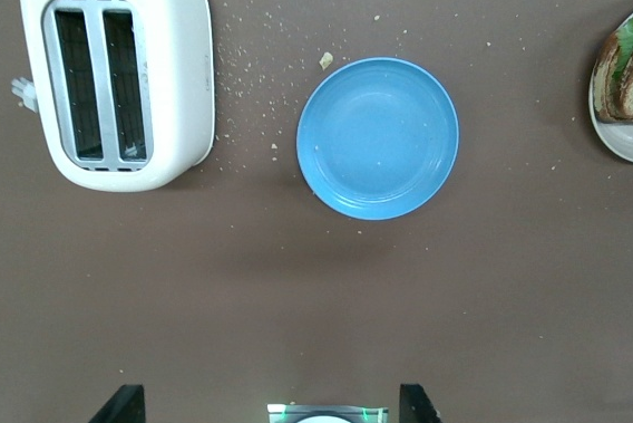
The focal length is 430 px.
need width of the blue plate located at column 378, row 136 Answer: 19.9 centimetres
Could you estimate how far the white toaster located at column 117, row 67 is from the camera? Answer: 39.8 centimetres
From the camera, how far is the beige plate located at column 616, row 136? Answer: 52.4 centimetres
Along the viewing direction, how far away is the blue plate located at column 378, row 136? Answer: 54.5 centimetres
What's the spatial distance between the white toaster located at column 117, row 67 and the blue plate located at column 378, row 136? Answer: 30.7 centimetres
